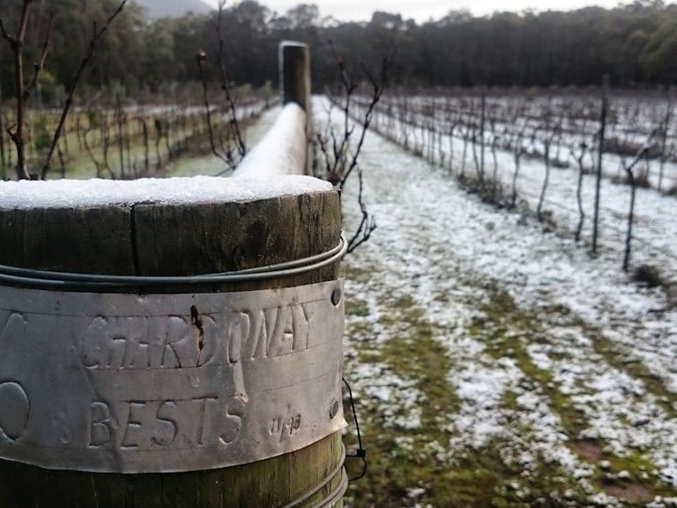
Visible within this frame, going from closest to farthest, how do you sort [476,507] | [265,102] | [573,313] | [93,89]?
1. [476,507]
2. [573,313]
3. [93,89]
4. [265,102]

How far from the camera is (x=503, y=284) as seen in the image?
6889 mm

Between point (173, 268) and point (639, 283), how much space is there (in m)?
6.84

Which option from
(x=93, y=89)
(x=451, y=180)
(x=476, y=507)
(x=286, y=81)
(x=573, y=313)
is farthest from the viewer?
(x=93, y=89)

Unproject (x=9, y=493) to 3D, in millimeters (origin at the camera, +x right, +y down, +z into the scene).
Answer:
(-394, 288, 828)

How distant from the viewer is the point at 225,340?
2.49 feet

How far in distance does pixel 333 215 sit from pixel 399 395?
12.4ft

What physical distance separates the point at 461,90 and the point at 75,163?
38447mm

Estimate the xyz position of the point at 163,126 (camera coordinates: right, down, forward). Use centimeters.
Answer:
(-511, -374, 1995)

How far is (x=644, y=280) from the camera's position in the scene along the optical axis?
6.78m

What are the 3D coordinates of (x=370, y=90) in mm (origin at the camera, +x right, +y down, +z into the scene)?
(1838, -9432, 38925)

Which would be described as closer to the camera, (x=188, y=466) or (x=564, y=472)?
(x=188, y=466)

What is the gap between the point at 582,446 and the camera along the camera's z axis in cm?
386

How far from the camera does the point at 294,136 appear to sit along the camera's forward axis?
301 cm

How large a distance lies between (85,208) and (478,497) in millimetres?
3116

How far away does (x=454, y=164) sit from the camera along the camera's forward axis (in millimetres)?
15773

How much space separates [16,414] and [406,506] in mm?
2868

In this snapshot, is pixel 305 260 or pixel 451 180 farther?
pixel 451 180

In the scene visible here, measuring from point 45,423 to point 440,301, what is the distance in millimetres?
5813

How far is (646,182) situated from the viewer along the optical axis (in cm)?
1216

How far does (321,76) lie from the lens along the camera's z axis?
51741 millimetres

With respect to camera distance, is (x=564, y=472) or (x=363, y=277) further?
(x=363, y=277)

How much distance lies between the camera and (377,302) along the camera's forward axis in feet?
21.0
